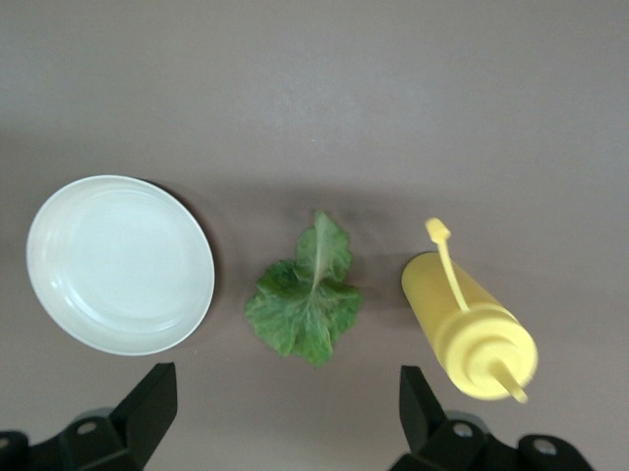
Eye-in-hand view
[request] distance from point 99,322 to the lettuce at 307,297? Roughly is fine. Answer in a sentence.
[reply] The vector from point 99,322 to the lettuce at 307,297 has a length of 24 centimeters.
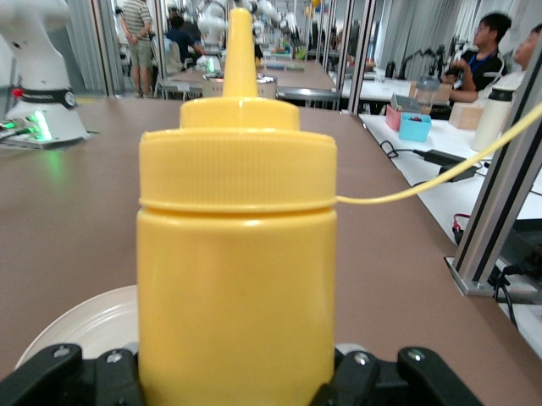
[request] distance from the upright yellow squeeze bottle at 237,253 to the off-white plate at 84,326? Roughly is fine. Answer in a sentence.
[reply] The vector from the upright yellow squeeze bottle at 237,253 to the off-white plate at 84,326 has a length of 38 centimeters.
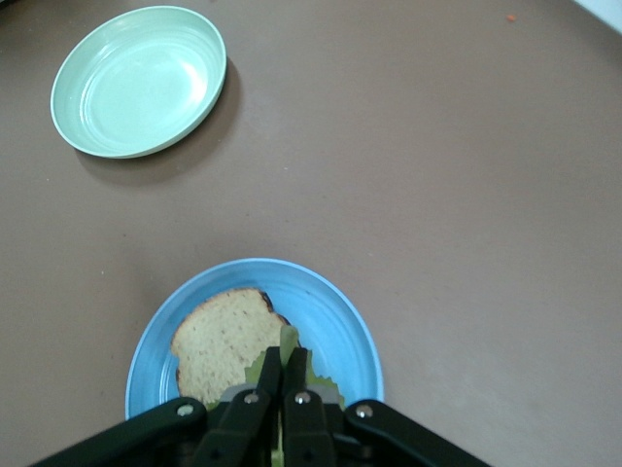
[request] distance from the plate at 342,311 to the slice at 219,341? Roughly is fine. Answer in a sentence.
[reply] The vector from the plate at 342,311 to the slice at 219,341 has a length of 10 centimeters.
